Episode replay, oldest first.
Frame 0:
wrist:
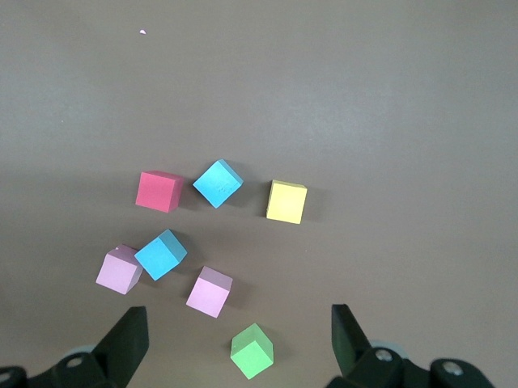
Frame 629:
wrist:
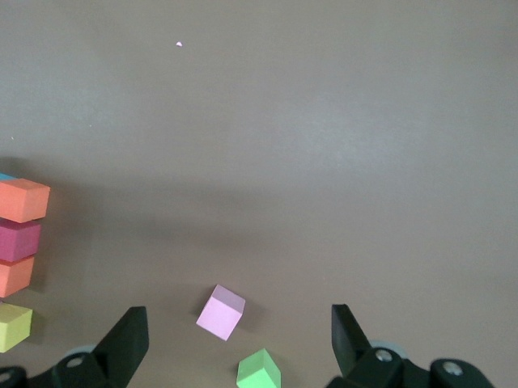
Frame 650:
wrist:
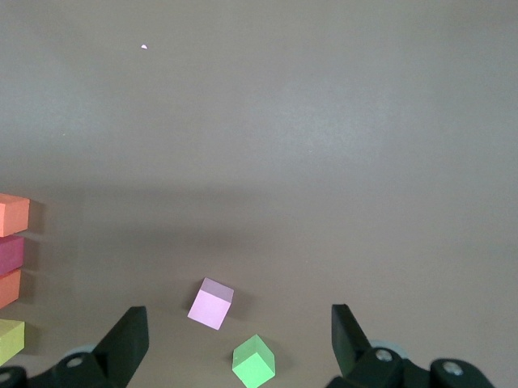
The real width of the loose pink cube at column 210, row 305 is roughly 64 mm.
